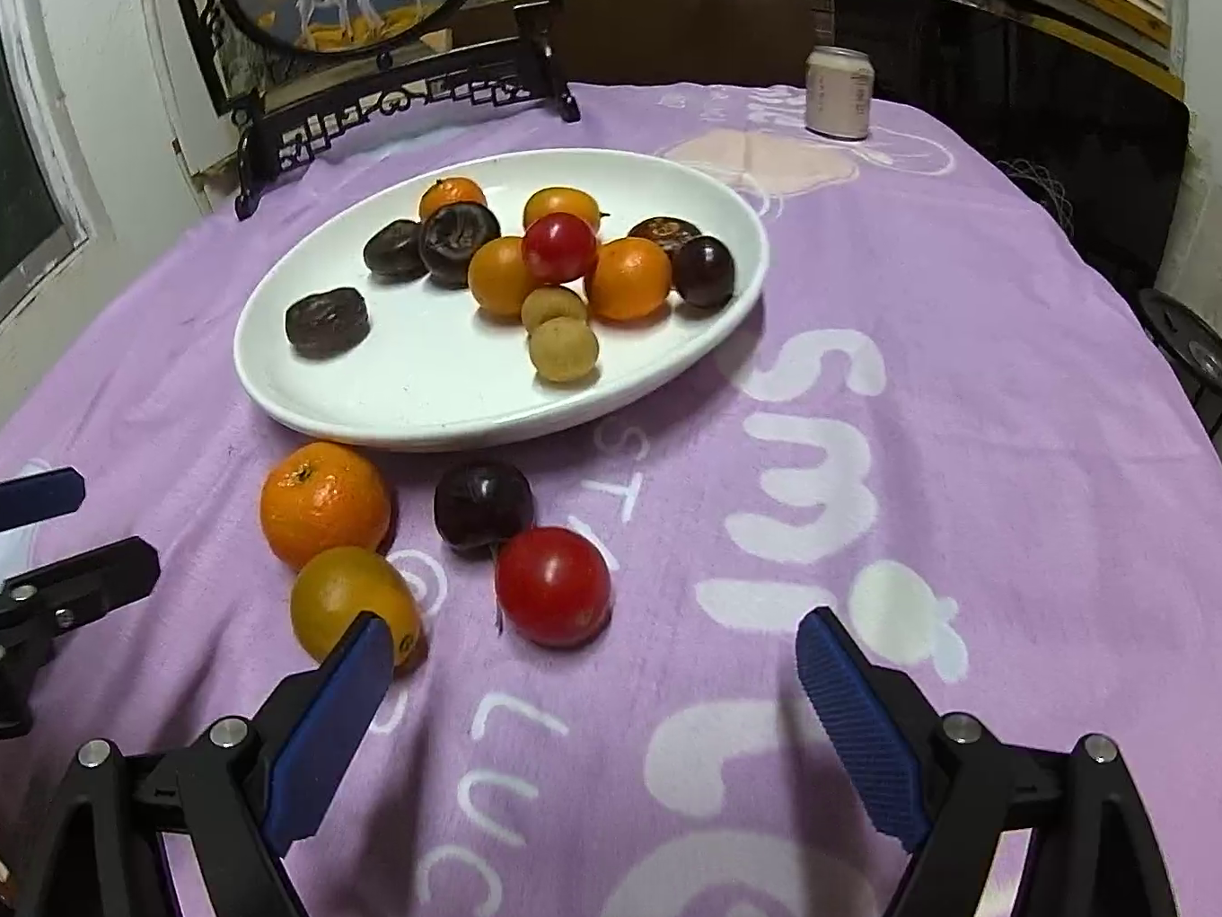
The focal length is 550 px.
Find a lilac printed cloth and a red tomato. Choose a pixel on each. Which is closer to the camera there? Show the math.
Lilac printed cloth: pixel (943, 441), depth ≈ 17.6 cm
Red tomato: pixel (553, 578), depth ≈ 13.4 cm
Comparison: 13.4 < 17.6
Closer to the camera: red tomato
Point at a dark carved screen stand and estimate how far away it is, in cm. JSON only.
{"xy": [504, 72], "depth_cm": 50.2}
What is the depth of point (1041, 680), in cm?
11.4
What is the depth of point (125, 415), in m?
0.24
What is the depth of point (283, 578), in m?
0.17
